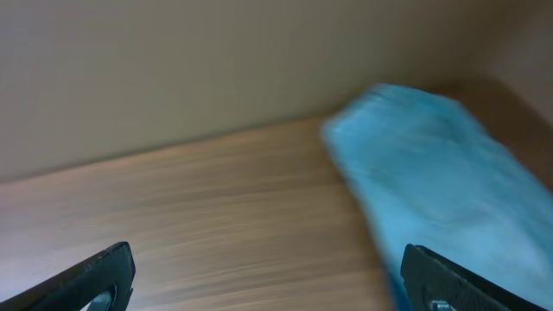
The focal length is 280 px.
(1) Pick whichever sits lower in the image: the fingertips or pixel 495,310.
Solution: pixel 495,310
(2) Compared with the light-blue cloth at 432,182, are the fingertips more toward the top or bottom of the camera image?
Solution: bottom
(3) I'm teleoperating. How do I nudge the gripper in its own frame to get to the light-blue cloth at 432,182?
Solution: right by 0.197 m; down by 0.106 m; forward by 0.232 m
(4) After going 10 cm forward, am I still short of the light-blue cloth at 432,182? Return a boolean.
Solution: true
